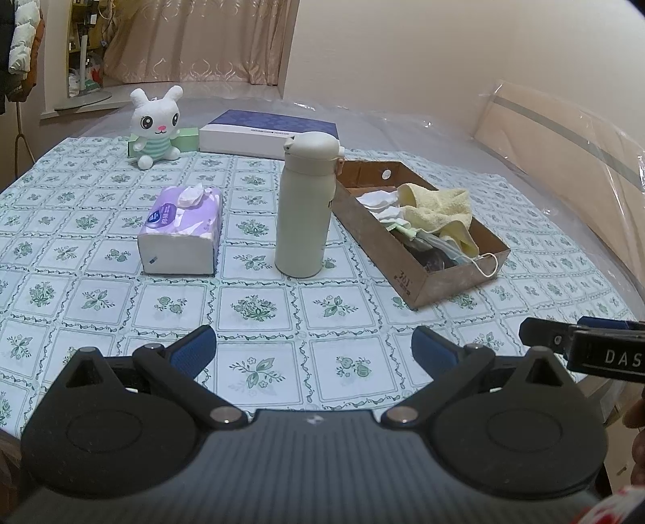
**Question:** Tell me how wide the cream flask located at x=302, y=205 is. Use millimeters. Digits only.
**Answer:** 61

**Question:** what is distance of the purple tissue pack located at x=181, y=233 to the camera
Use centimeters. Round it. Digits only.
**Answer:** 32

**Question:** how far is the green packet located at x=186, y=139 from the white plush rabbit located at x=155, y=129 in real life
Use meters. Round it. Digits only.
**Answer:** 0.12

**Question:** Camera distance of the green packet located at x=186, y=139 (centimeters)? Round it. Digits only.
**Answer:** 65

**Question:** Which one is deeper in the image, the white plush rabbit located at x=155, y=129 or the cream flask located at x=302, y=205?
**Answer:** white plush rabbit

